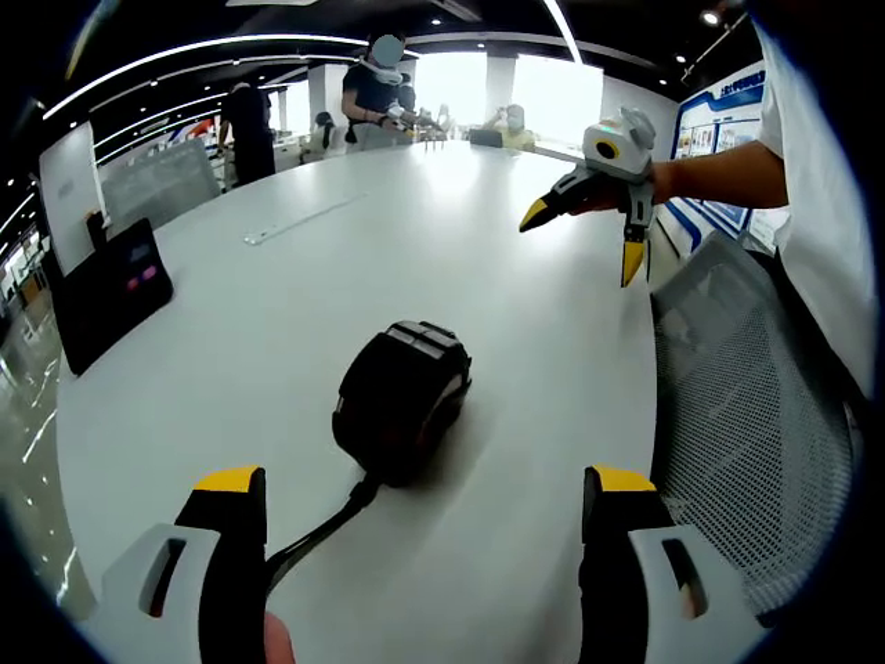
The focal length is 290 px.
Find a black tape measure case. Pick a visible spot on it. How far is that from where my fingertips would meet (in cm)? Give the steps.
Where the fingertips would meet: pixel (443, 471), depth ~ 11.6 cm
Black tape measure case: pixel (404, 388), depth ~ 12.6 cm
Ahead = object depth - fingertip depth = 12.6 - 11.6 = 1.0 cm
Right of the fingertips ~ -1.7 cm
Down from the fingertips ~ -3.5 cm
Straight-line distance = sqrt(ahead**2 + right**2 + down**2) = sqrt(1.0**2 + (-1.7)**2 + (-3.5)**2) = 4.0 cm
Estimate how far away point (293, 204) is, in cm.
57.6
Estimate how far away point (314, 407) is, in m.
0.21
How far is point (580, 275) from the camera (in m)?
0.38
